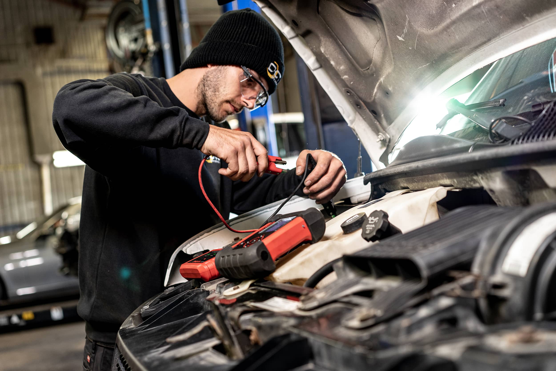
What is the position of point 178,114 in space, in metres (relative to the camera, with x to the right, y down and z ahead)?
(-0.27, -0.19, 1.22)

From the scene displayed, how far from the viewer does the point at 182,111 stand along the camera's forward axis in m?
1.23

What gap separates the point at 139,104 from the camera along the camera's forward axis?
3.96 feet

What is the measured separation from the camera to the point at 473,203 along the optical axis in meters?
1.08

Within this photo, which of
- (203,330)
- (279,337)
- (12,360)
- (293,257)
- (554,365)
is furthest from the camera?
(12,360)

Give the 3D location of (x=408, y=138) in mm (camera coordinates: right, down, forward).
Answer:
(468, -168, 1608)

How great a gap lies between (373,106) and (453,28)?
0.41 m

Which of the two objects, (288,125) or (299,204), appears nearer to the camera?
(299,204)

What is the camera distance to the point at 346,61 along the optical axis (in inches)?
65.3

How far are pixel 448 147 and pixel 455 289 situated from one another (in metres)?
0.57

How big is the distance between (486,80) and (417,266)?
46.2 inches

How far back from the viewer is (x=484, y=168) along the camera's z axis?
0.87 metres

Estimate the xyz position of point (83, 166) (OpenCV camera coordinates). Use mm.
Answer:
(-4798, -468, 11016)

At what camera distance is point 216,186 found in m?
1.83

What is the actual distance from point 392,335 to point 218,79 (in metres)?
1.45

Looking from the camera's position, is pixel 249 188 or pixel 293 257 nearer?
pixel 293 257

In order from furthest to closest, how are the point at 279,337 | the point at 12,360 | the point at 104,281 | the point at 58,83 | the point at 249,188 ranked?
the point at 58,83, the point at 12,360, the point at 249,188, the point at 104,281, the point at 279,337

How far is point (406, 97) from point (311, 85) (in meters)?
2.13

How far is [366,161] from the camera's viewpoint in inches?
81.8

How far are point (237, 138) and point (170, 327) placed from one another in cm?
51

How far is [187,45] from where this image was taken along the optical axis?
4.16 meters

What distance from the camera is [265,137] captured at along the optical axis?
4.65 m

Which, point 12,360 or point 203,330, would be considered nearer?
point 203,330
